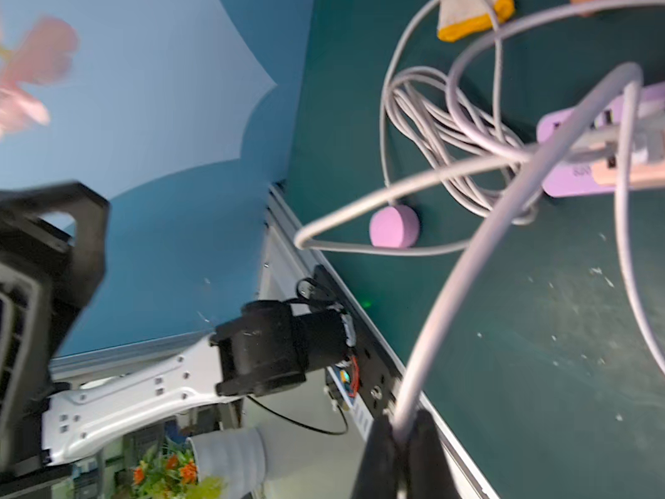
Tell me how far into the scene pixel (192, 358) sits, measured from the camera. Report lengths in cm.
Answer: 48.0cm
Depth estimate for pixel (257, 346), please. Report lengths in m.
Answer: 0.459m
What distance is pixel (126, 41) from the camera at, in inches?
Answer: 21.8in
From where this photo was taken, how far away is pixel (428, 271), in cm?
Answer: 40.2cm
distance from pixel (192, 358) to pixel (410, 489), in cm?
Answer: 43.4cm
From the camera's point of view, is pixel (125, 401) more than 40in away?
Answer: no
